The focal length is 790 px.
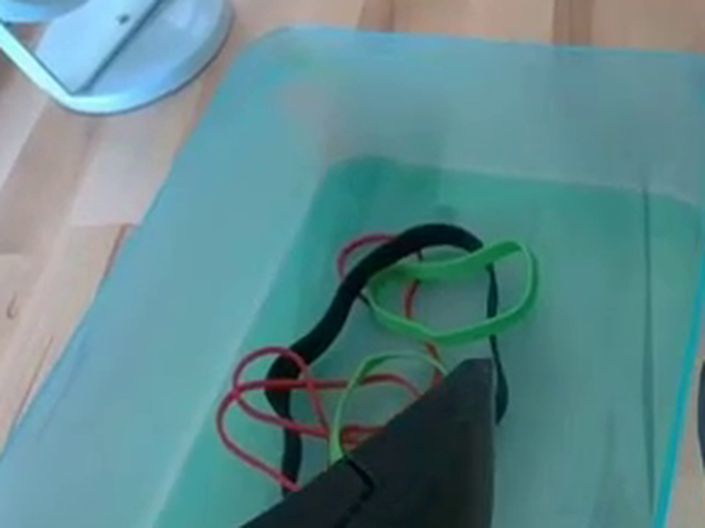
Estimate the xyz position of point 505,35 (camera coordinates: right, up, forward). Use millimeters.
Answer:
(73, 109, 367)

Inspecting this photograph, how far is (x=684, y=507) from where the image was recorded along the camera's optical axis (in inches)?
9.08

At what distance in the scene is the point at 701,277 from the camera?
254 mm

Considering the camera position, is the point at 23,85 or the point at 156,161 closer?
the point at 156,161

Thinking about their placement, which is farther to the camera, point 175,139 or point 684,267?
point 175,139

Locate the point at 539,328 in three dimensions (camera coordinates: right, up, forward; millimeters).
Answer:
(68, -24, 281)

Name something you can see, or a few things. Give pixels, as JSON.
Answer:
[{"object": "translucent green plastic bin", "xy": [703, 202]}]

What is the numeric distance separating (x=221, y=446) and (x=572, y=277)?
0.142 meters

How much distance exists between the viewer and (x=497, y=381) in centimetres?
27.0

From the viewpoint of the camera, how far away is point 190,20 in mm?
430

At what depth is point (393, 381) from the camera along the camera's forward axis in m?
0.286

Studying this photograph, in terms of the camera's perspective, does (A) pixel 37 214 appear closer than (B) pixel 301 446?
No

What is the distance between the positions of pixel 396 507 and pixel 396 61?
249 mm

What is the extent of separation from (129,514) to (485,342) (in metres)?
0.138

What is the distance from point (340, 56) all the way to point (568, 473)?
174mm

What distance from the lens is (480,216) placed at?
1.035 feet

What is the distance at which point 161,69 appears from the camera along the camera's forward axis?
0.416 meters

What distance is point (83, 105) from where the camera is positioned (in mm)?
422
